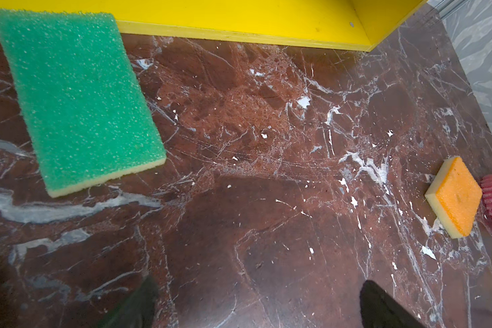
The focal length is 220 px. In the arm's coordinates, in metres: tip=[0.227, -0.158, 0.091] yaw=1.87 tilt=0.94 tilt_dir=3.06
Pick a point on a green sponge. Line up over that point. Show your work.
Green sponge: pixel (96, 141)
Spot straight below the gripper: (201, 282)
Gap right in the picture ≈ -0.081 m
Gap up in the picture ≈ 0.081 m
Picture right, in the arm's axes = (cos(yaw), sin(yaw)) = (cos(1.87), sin(1.87)) = (-0.295, 0.956)
Picture up, in the arm's axes = (-sin(yaw), cos(yaw)) = (-0.956, -0.295)
Move = gap right × picture right + gap up × picture up = -0.081 × (-0.295, 0.956) + 0.081 × (-0.956, -0.295) = (-0.054, -0.101) m
Target = tip + move = (0.227, -0.158) + (-0.054, -0.101) = (0.173, -0.259) m
Distance to move = √((-0.054)² + (-0.101)²) = 0.115 m
Lined up before moving (within 0.02 m)? 0.115 ≥ 0.02, so no
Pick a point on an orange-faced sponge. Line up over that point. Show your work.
Orange-faced sponge: pixel (455, 193)
Spot straight below the gripper: (201, 282)
Gap right in the picture ≈ 0.357 m
Gap up in the picture ≈ 0.097 m
Picture right, in the arm's axes = (cos(yaw), sin(yaw)) = (cos(1.87), sin(1.87)) = (-0.295, 0.956)
Picture up, in the arm's axes = (-sin(yaw), cos(yaw)) = (-0.956, -0.295)
Move = gap right × picture right + gap up × picture up = 0.357 × (-0.295, 0.956) + 0.097 × (-0.956, -0.295) = (-0.198, 0.313) m
Target = tip + move = (0.227, -0.158) + (-0.198, 0.313) = (0.029, 0.155) m
Distance to move = √((-0.198)² + 0.313²) = 0.370 m
Lined up before moving (within 0.02 m)? 0.370 ≥ 0.02, so no
